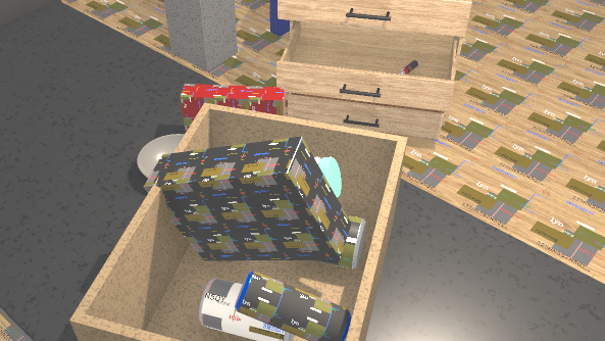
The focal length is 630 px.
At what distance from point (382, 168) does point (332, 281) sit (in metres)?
0.176

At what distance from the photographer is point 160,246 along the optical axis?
843 mm

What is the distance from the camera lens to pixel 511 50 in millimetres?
2466

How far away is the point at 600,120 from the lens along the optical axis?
2.160m

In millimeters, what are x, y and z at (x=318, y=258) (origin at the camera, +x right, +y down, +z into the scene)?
(21, 114, 823)

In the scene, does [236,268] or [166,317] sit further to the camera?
[236,268]

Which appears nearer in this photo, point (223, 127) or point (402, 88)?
point (223, 127)

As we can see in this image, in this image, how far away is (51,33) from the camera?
1.410 m

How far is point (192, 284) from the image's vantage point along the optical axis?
90.2cm

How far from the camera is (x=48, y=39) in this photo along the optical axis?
4.564 feet

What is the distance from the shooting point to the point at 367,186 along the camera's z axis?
0.952 meters

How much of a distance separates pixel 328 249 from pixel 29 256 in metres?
0.470

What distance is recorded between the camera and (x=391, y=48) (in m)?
2.039

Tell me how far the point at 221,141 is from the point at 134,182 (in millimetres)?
196

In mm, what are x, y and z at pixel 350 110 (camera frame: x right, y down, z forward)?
(152, -190, 2057)

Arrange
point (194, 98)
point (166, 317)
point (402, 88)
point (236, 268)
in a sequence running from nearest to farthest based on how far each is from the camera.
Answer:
1. point (166, 317)
2. point (236, 268)
3. point (194, 98)
4. point (402, 88)

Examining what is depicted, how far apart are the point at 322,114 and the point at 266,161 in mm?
1360
